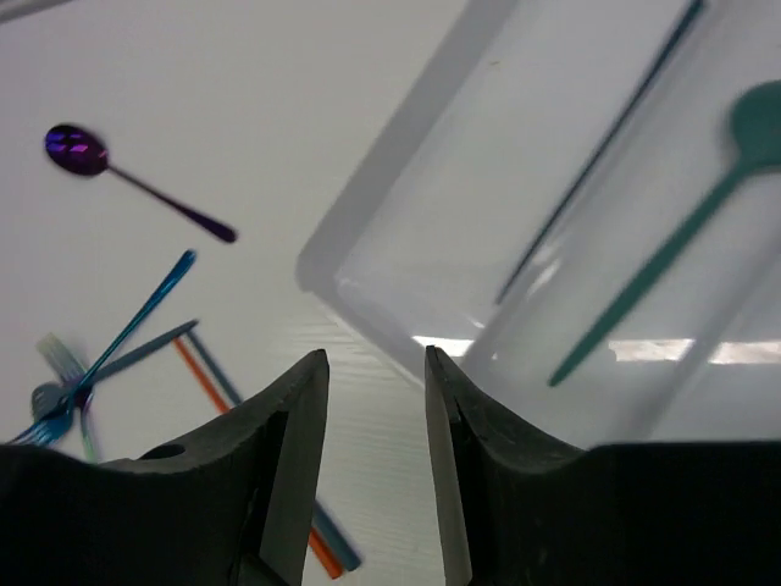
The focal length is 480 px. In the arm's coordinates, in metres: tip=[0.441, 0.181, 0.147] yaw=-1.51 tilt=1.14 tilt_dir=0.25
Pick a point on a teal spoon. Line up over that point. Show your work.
Teal spoon: pixel (759, 125)
Spot straight below the gripper: (466, 379)
Offset right in the image ≈ 0.142 m
Offset up in the image ≈ 0.107 m
Image right, in the arm's axes = (cos(yaw), sin(yaw)) = (cos(-1.51), sin(-1.51)) = (0.061, -0.998)
Image up, in the arm's axes = (-sin(yaw), cos(yaw)) = (0.998, 0.061)
Move = offset right × image right + offset up × image up = 0.142 × (0.061, -0.998) + 0.107 × (0.998, 0.061) = (0.115, -0.135) m
Goal = tip + move = (0.441, 0.181) + (0.115, -0.135) = (0.556, 0.046) m
Distance to move = √(0.115² + (-0.135)²) = 0.177 m
Lined up to begin with (within 0.02 m)? 0.177 ≥ 0.02, so no
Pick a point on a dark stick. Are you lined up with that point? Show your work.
Dark stick: pixel (594, 158)
Spot straight below the gripper: (466, 379)
Offset right in the image ≈ 0.074 m
Offset up in the image ≈ 0.110 m
Image right, in the arm's axes = (cos(yaw), sin(yaw)) = (cos(-1.51), sin(-1.51)) = (0.061, -0.998)
Image up, in the arm's axes = (-sin(yaw), cos(yaw)) = (0.998, 0.061)
Move = offset right × image right + offset up × image up = 0.074 × (0.061, -0.998) + 0.110 × (0.998, 0.061) = (0.114, -0.067) m
Goal = tip + move = (0.441, 0.181) + (0.114, -0.067) = (0.555, 0.114) m
Distance to move = √(0.114² + (-0.067)²) = 0.132 m
Lined up (within 0.02 m)? 0.132 ≥ 0.02, so no
